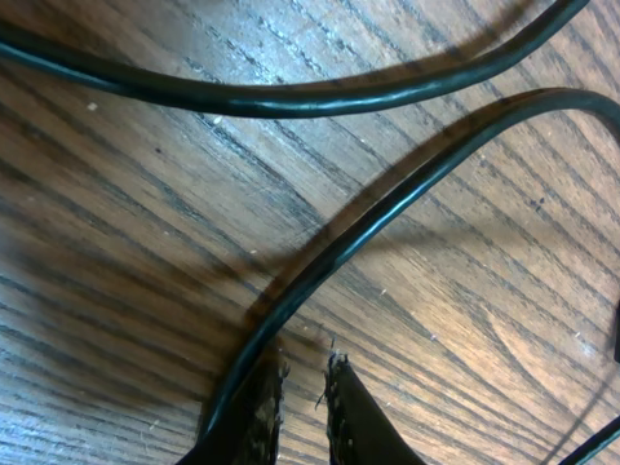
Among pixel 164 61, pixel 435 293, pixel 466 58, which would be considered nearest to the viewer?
pixel 164 61

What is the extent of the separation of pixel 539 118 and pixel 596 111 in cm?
1.9

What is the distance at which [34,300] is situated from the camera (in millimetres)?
71

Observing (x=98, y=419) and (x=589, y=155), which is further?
(x=589, y=155)

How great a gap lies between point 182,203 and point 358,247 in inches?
1.49

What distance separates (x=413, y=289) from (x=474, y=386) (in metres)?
0.047

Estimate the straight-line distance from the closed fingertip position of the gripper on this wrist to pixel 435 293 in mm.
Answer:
40

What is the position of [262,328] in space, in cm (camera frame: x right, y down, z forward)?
(-1.0, 2.1, 9.0)

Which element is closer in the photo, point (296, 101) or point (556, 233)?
point (296, 101)

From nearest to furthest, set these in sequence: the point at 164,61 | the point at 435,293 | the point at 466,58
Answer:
the point at 164,61 < the point at 466,58 < the point at 435,293

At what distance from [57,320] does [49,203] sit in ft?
0.071

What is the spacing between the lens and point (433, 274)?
10.5cm

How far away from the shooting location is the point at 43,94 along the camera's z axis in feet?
0.203

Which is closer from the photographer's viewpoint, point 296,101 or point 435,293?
point 296,101

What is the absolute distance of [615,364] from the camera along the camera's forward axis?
15.7cm

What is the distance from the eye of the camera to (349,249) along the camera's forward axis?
3.56 inches

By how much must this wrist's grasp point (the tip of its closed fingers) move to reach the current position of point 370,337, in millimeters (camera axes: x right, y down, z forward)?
(16, -8, 9)

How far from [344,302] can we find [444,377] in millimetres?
47

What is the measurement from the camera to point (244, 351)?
0.296 ft

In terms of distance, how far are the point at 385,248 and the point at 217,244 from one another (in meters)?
0.038

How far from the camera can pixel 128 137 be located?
68mm

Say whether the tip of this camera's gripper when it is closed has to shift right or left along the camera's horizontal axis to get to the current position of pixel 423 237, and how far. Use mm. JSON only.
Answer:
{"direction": "right", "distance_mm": 28}

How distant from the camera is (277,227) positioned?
8.4 centimetres

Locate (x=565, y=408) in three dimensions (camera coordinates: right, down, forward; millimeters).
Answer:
(94, 65, 154)

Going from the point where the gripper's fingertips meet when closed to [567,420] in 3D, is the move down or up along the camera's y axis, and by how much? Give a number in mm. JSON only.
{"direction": "down", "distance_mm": 37}

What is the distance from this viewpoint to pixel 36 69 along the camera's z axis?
0.060 m

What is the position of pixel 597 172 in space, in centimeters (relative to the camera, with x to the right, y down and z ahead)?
(7.9, -1.7, 11.5)
